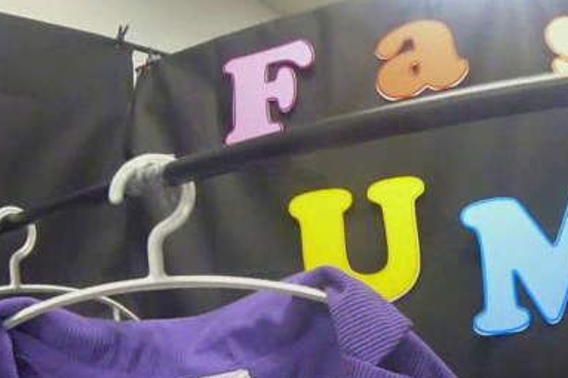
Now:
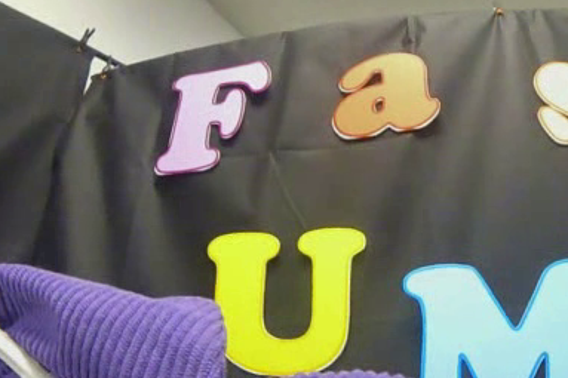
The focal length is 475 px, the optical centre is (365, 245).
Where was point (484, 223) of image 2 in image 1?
[518, 161]
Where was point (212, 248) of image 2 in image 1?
[293, 206]
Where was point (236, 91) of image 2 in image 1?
[285, 68]
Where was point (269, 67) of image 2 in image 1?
[309, 44]
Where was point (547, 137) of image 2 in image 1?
[562, 83]
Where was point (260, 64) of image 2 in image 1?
[300, 42]
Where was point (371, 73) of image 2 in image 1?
[402, 40]
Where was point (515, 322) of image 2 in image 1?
[553, 241]
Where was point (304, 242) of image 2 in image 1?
[372, 192]
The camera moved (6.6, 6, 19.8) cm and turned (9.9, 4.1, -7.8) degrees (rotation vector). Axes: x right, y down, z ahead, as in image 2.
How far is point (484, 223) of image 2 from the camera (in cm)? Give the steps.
Match in image 1: (518, 161)
Lens distortion: too large to triangulate
Estimated depth ≈ 85.6 cm
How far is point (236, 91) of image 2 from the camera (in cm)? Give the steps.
Match in image 1: (285, 68)
Lens distortion: too large to triangulate
Estimated depth ≈ 113.4 cm
